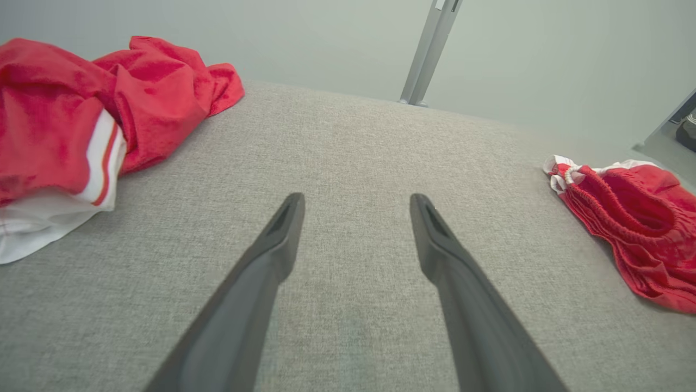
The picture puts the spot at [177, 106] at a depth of 199 millimetres.
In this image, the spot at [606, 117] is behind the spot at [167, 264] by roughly 627 millimetres.
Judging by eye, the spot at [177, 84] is 213 millimetres from the camera.
